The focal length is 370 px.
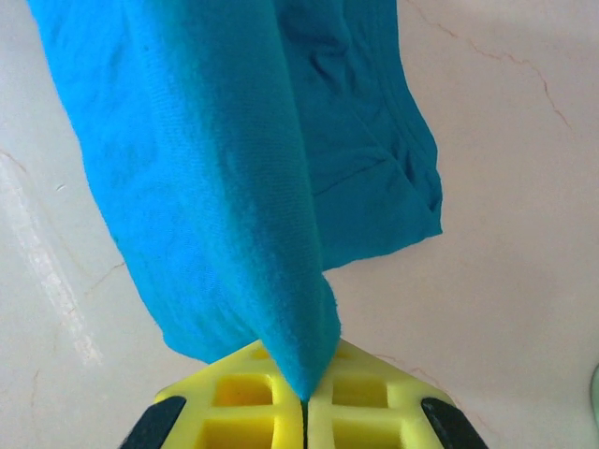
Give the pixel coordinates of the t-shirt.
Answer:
(215, 168)

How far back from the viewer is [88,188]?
22.6 cm

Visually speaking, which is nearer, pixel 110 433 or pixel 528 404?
pixel 110 433

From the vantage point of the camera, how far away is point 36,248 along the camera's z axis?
22.1cm

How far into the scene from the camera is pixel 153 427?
0.181 feet

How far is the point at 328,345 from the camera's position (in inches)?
2.93

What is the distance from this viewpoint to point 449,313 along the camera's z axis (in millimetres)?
292

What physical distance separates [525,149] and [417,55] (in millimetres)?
121

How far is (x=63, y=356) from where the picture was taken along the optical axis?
22.7cm

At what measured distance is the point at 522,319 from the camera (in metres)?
0.310

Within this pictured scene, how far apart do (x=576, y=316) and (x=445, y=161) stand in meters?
0.190

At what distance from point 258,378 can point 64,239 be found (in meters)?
0.205

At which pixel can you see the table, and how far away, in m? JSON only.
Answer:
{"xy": [505, 234], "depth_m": 0.301}

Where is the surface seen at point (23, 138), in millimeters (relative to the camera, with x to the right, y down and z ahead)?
(-163, -51, 216)

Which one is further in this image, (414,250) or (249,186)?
(414,250)

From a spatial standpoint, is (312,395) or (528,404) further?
(528,404)

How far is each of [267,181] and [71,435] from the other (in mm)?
260

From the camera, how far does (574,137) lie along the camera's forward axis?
31.3 cm

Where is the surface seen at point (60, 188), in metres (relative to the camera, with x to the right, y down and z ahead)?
(-0.145, -0.022, 0.222)
